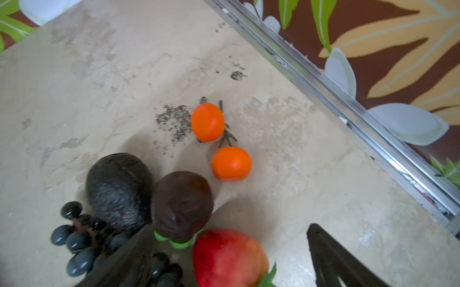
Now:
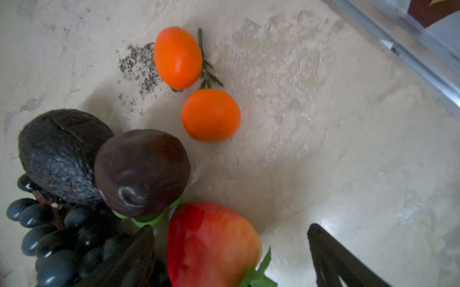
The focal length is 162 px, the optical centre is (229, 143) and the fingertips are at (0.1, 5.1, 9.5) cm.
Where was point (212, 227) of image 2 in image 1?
[235, 245]
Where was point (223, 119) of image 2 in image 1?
[240, 167]
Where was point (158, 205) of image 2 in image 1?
[194, 229]
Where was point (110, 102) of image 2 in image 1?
[146, 146]
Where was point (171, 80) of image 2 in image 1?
[203, 137]
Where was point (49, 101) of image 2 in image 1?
[90, 141]
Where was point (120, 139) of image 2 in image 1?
[171, 178]
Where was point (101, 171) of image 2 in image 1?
[160, 202]
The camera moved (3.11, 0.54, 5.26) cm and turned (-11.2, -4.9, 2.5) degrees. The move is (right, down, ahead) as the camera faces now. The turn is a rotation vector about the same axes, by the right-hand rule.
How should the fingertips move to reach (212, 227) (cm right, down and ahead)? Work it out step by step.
Same point in image 1: (235, 245)
Lens distortion: small
Without the rotation = (235, 245) rotated by (11.2, 4.9, -2.5) degrees = (251, 205)
Parallax in x = 251 - 212 = 39 px
Pixels from centre = 251 - 229 = 22 px
Depth = (focal length × move right - pixels from centre × move ahead) / parallax = (162 × 3.11 - 22 × 5.26) / 39 = (503.82 - 115.72) / 39 = 388.1 / 39 = 10.0 cm
Right of the camera ≈ -1.0 cm
Down from the camera ≈ 4.8 cm
From the fingertips = (right, down, depth) - fingertips = (-1.0, 4.8, 10.0) - (0.1, 5.1, 9.5) = (-1.1, -0.3, 0.5) cm
Between the fingers? yes
